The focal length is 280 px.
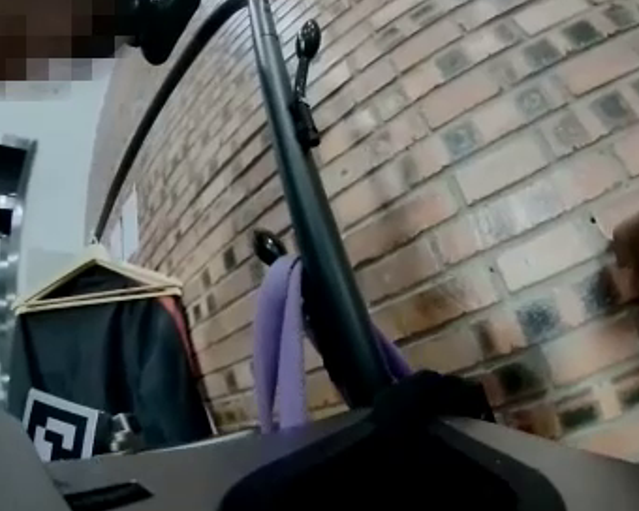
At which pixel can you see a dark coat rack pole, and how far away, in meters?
[297, 179], 0.173 meters

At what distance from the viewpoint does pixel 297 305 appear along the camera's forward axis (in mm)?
148

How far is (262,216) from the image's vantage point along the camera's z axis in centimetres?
56.7

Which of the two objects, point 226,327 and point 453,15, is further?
point 226,327

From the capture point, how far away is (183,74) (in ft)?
1.428

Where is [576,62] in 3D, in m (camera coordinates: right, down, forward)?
(0.304, -0.254, 0.220)

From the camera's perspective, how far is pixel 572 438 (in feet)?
0.681

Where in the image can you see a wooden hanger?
[138,292]

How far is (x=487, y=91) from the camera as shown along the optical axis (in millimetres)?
299

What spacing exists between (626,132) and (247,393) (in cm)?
76.6

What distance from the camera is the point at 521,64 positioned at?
26.8 centimetres

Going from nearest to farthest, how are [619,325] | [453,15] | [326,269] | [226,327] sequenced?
[326,269]
[619,325]
[453,15]
[226,327]

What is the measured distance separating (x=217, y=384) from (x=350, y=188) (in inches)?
21.54

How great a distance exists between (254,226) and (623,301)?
60.0 centimetres

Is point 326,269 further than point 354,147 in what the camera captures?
No

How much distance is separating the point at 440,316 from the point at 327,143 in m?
0.333

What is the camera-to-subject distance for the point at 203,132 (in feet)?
2.560

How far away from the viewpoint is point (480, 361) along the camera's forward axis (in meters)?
0.291

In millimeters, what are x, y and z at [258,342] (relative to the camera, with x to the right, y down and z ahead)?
(-33, 45, 149)
